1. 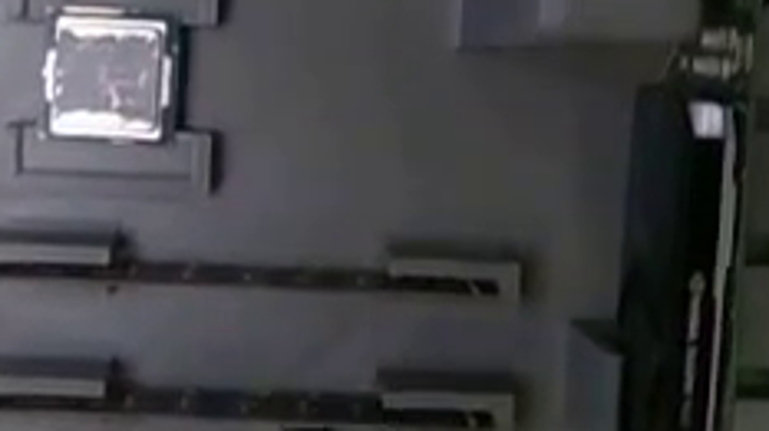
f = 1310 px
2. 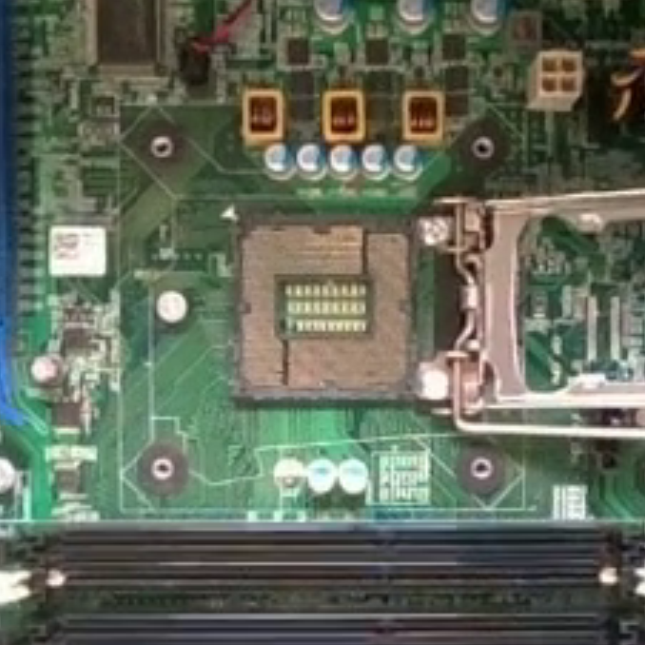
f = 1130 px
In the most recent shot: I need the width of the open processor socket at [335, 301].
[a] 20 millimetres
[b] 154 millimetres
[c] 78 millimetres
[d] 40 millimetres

d

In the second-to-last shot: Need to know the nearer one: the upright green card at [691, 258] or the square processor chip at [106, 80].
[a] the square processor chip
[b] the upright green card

b

